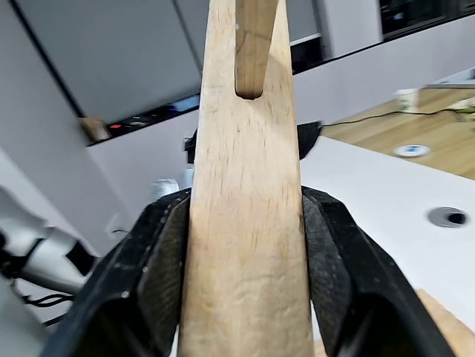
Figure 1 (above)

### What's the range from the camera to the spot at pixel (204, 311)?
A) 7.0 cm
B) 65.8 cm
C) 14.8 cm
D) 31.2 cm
A

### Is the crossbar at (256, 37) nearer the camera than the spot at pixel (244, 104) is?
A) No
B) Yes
B

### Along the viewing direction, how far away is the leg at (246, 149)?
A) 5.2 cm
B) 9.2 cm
B

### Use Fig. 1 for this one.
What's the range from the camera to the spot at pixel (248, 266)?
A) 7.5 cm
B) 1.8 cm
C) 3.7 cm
A

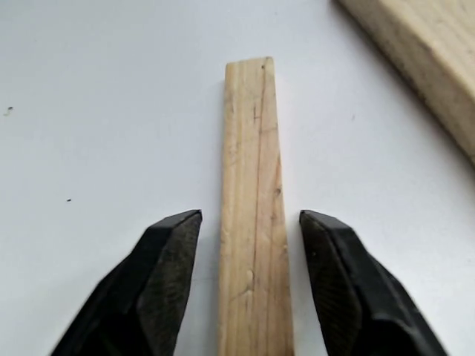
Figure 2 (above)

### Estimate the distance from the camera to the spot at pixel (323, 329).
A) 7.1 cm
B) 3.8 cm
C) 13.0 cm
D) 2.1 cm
A

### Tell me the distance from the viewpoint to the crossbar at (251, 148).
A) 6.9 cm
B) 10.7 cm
B

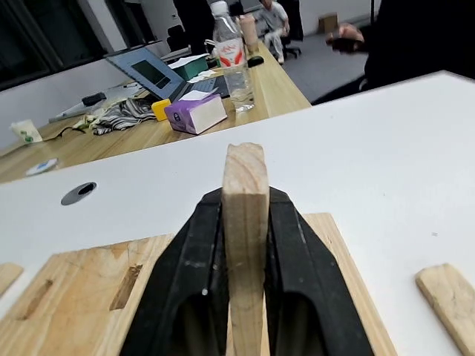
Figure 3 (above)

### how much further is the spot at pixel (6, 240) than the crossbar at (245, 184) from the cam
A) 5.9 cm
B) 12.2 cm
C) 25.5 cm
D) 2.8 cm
C

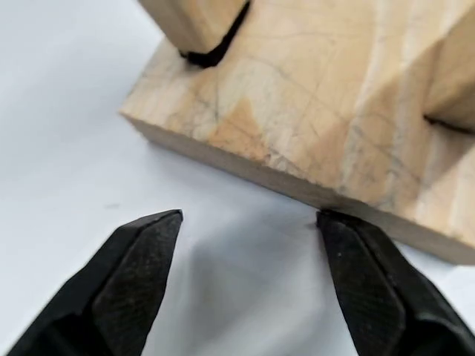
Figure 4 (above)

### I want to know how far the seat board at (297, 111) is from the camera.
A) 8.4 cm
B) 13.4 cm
A

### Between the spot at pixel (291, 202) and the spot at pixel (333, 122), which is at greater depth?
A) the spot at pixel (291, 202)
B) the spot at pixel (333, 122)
A

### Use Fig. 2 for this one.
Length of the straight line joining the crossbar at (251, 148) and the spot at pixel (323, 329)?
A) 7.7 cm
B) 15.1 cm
A

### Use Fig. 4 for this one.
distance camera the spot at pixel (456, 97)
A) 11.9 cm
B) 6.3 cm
B

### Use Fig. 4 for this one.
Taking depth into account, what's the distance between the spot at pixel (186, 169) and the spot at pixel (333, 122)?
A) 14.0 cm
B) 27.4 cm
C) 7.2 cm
C

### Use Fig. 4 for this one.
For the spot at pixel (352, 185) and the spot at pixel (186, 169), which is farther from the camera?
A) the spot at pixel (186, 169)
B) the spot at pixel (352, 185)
A

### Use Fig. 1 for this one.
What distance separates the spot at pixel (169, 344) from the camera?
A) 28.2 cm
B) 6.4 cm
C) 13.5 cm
B

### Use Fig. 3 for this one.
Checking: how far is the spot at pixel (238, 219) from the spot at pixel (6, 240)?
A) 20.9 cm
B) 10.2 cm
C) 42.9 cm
C

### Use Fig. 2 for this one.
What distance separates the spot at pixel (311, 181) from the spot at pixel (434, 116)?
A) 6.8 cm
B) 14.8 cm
A

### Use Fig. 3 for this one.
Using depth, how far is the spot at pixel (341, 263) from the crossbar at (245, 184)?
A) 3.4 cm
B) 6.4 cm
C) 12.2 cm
C

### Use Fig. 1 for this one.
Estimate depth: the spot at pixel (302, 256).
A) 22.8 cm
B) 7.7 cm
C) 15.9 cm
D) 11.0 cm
B

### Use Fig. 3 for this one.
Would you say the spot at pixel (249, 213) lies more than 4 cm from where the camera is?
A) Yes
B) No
A

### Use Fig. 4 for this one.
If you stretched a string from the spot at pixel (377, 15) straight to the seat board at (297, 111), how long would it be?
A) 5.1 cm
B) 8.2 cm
A

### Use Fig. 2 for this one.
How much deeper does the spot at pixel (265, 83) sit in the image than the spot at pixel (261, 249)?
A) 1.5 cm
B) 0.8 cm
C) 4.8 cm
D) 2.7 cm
D

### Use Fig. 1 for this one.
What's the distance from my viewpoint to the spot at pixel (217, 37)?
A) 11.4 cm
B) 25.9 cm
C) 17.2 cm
A

